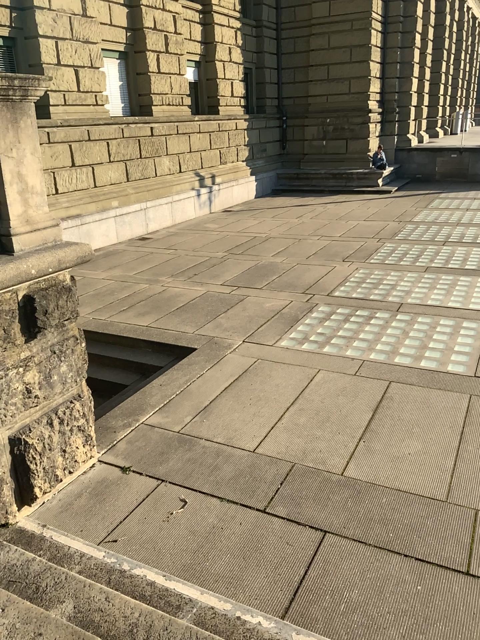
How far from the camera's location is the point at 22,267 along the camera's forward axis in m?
3.32

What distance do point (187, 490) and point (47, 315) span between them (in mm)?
1608

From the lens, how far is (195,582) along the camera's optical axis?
3092 mm

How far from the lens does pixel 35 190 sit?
3.49 m

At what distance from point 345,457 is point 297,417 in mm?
682

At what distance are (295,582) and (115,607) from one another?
1.03m

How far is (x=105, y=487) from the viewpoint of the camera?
3.97m

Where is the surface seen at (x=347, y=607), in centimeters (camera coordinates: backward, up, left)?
(-290, -161, -59)

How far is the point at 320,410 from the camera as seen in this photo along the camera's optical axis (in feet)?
15.8

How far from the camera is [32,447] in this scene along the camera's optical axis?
363cm

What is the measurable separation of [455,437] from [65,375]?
10.1ft

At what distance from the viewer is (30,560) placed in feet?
9.80

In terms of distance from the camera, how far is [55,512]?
12.0 feet

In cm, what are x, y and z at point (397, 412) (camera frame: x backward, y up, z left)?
(-470, -88, -140)

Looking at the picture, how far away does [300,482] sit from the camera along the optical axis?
154 inches

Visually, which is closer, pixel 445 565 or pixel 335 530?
pixel 445 565

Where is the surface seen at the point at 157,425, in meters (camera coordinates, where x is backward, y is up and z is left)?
(-4.81, -1.01, 0.74)

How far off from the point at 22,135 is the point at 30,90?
0.28 meters

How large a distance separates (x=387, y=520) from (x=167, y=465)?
170 cm
